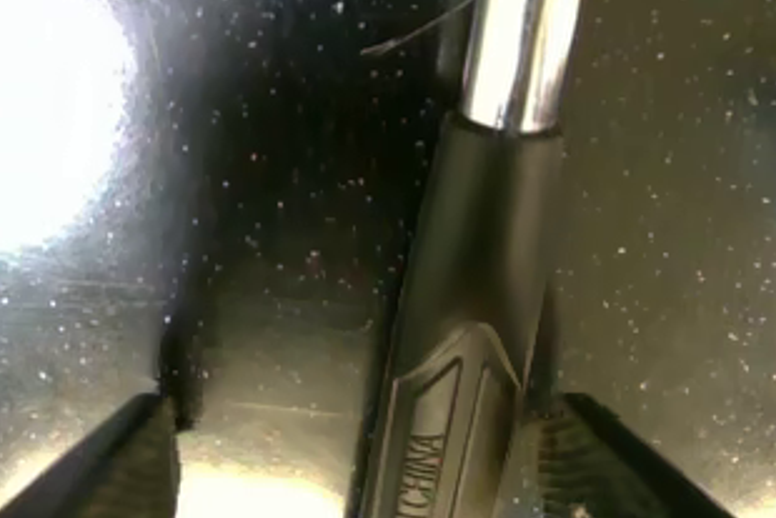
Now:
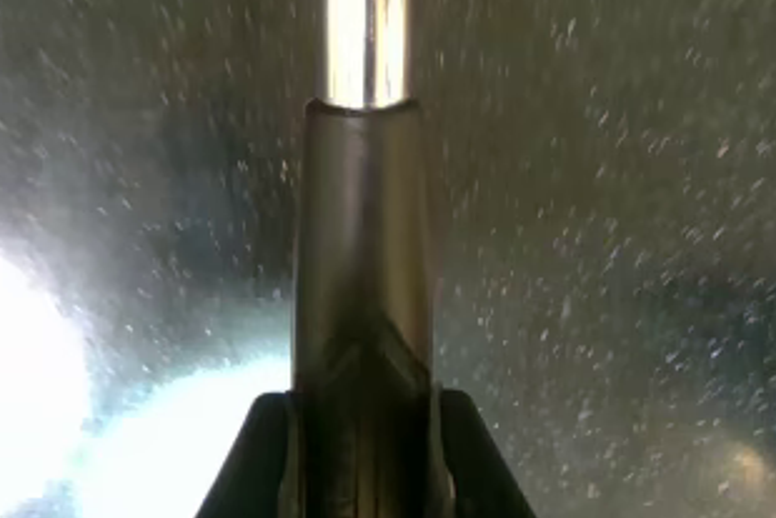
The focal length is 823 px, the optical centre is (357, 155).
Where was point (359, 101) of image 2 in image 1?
moved
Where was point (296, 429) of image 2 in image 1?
on the gripper
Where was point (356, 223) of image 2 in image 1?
moved
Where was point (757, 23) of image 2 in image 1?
out of view
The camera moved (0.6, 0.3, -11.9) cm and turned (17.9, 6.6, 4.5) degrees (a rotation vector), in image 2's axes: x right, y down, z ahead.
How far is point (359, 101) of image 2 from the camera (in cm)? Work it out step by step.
In image 1: it moved, so can't triangulate
Estimated depth: about 8.6 cm
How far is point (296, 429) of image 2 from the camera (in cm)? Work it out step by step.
In image 1: it moves with the camera, so can't triangulate
Estimated depth: about 8.8 cm
